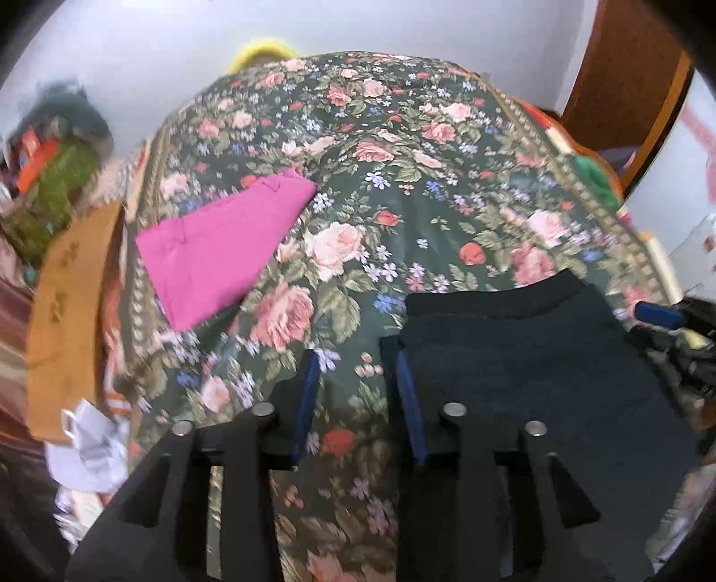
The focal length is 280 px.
- The folded pink garment located at (224, 250) — depth in centimetres?
- 30.5 cm
- From where the camera sits, does the spot at pixel (464, 220) lie nearer than the spot at pixel (358, 273)?
- no
- I need to know which of the spot at pixel (384, 226) and the spot at pixel (314, 84) is farther from the camera.
- the spot at pixel (314, 84)
- Please tell me whether the spot at pixel (319, 480) or the spot at pixel (185, 274) is farther from the camera.
- the spot at pixel (185, 274)
- How far into the scene is the spot at pixel (239, 103), counting from the camera in centimetres?
- 41.3 cm
- Any idea how far the spot at pixel (185, 274) is from the folded pink garment located at (224, 250) in centimetres?
- 5.8 cm
